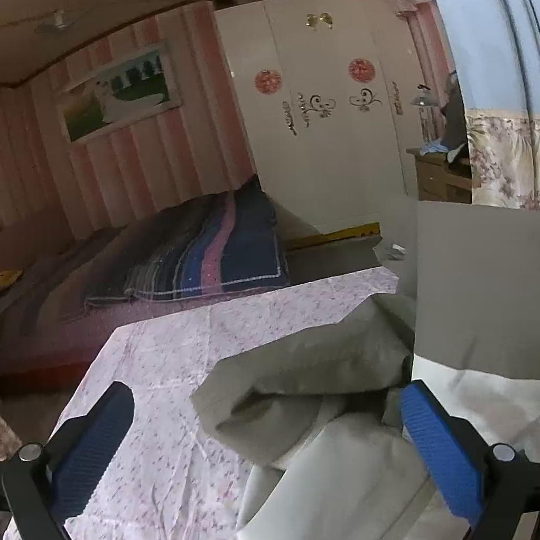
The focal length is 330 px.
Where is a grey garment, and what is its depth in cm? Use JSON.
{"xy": [263, 397], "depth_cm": 18.6}
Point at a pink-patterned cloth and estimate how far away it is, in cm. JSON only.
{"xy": [154, 533], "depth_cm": 20.1}
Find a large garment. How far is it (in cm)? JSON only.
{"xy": [533, 314], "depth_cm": 12.5}
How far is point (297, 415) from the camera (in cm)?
19.0
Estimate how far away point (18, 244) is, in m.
2.342
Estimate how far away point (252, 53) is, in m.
2.051
